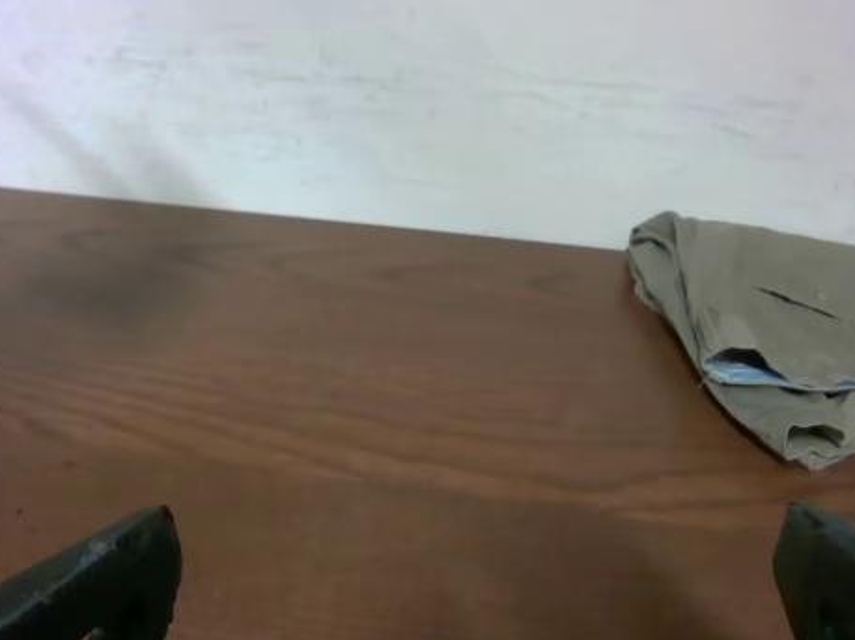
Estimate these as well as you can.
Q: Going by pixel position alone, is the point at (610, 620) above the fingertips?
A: No.
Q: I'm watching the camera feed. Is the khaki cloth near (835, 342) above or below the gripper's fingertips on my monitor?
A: The khaki cloth near (835, 342) appears above the gripper's fingertips in the picture.
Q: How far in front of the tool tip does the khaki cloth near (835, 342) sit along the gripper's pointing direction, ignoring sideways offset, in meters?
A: The remaining forward travel before the fingers are even with the khaki cloth near (835, 342) is 0.322 meters.
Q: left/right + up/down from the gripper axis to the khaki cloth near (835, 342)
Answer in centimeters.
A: Aligning the claw with the khaki cloth near (835, 342) in the gripper's frame takes 25.8 centimeters to the right and 11.5 centimeters down.
